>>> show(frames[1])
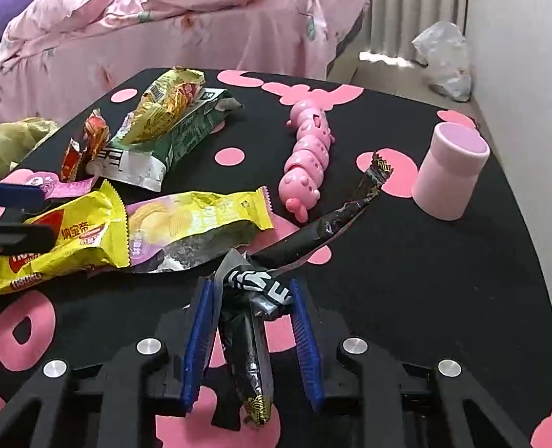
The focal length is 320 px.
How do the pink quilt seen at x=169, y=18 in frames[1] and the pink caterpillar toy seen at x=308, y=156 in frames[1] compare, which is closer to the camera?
Looks like the pink caterpillar toy.
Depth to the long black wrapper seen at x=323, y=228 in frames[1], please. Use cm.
Roughly 12.7 centimeters from the viewpoint.
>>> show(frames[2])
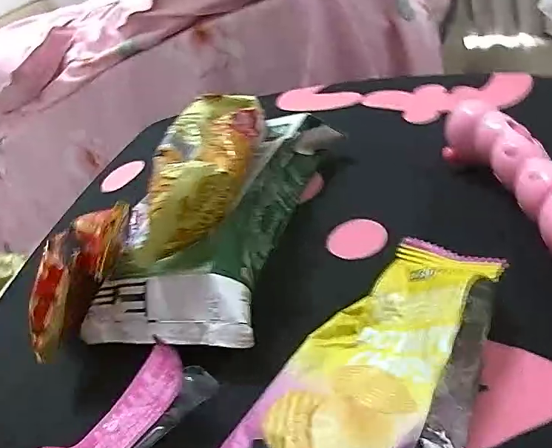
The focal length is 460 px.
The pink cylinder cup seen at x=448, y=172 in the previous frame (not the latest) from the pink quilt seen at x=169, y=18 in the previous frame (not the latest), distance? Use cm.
Roughly 60.1 centimeters in a straight line.
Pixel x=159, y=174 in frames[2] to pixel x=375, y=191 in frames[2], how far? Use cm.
That's roughly 11.0 centimeters.
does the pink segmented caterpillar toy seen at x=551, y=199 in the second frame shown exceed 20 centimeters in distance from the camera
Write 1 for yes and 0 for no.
0
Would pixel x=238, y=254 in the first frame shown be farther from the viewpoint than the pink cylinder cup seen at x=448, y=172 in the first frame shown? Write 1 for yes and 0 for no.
0
